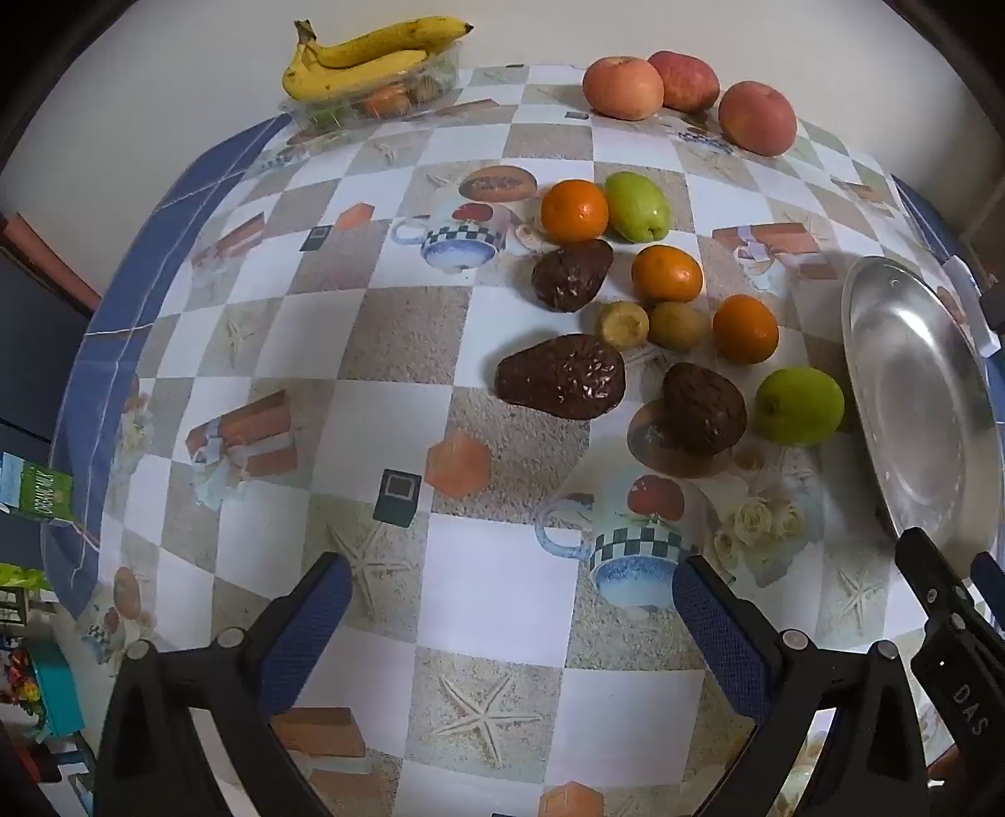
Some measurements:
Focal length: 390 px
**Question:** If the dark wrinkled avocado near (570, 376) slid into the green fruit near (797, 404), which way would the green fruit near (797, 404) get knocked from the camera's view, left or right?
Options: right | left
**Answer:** right

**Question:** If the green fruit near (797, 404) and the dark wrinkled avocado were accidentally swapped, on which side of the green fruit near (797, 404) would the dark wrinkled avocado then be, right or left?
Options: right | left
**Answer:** right

